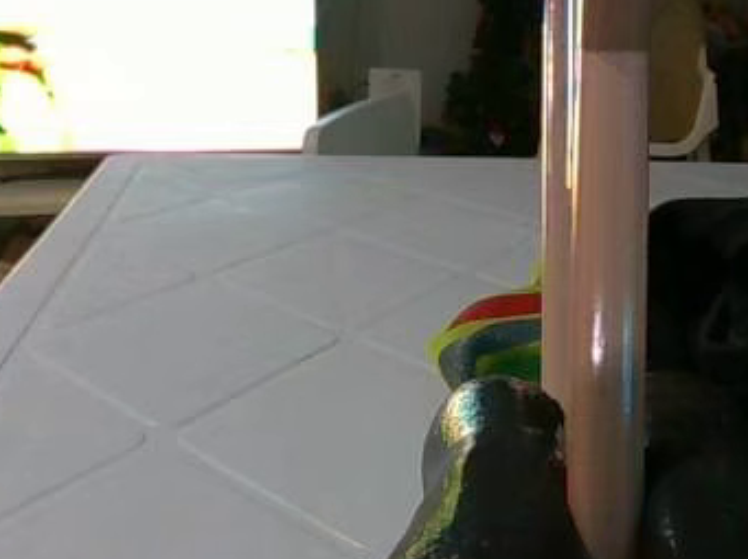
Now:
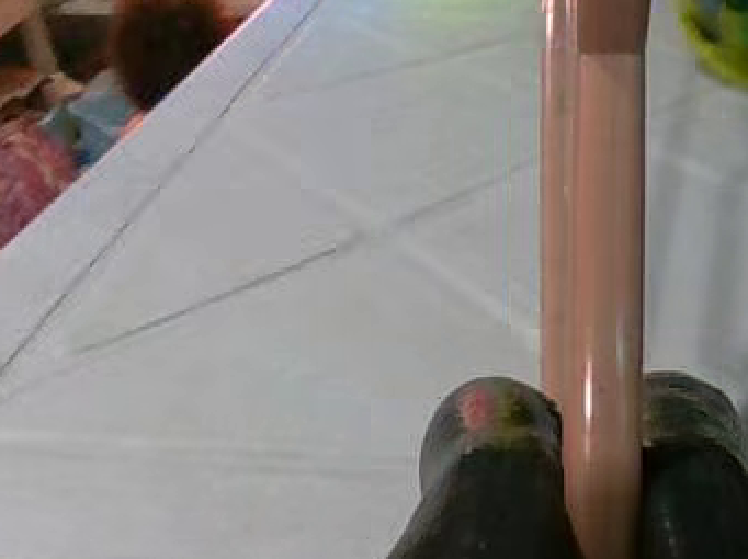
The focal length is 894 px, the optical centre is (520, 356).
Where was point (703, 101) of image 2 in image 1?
hidden
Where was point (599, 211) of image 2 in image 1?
moved
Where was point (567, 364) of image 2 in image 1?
moved
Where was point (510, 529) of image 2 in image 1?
on the gripper
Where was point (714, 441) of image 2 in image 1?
on the gripper
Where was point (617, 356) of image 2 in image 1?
moved
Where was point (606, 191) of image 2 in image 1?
moved
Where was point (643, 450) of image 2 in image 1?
on the gripper
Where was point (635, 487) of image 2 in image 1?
on the gripper
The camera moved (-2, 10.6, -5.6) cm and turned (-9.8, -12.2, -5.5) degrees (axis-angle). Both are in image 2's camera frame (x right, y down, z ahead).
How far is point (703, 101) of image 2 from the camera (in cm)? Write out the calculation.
Match in image 1: hidden, so can't triangulate
Depth ≈ 34.9 cm
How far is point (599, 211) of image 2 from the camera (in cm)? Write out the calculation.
Match in image 1: it moved, so can't triangulate
Depth ≈ 8.1 cm
